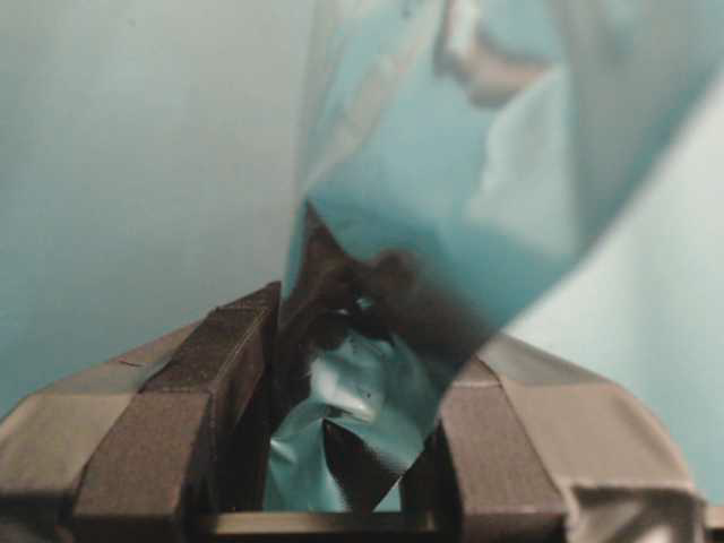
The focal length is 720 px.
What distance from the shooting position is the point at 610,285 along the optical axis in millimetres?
177

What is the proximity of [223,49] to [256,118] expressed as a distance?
2.7 centimetres

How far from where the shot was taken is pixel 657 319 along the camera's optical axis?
6.83 inches

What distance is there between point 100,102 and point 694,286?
0.157 m

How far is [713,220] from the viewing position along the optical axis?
0.193m

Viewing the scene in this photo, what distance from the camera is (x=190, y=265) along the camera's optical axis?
161 millimetres

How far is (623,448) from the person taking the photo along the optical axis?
7.2 cm

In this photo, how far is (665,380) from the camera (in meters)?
0.165

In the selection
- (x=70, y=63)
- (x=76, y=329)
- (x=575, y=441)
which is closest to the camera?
(x=575, y=441)

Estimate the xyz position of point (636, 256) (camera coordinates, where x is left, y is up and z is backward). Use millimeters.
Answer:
(-73, 3, -183)

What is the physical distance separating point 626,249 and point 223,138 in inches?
4.19

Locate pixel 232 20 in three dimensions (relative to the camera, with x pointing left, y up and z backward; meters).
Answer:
(0.033, 0.070, -0.203)

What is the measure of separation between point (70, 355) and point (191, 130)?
2.58 inches

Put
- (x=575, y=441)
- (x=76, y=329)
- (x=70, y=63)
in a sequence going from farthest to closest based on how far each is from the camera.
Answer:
(x=70, y=63), (x=76, y=329), (x=575, y=441)

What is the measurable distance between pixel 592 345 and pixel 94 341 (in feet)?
0.364

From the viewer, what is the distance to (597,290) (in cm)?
17.6

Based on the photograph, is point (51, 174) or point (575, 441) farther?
point (51, 174)

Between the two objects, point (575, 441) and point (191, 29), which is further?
point (191, 29)

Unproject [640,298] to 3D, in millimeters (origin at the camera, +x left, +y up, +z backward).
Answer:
(-72, -8, -176)

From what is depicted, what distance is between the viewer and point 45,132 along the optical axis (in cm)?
17.6

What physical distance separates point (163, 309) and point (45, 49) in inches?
3.42

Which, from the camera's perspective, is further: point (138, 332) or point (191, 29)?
point (191, 29)

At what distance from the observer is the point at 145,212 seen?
0.167m
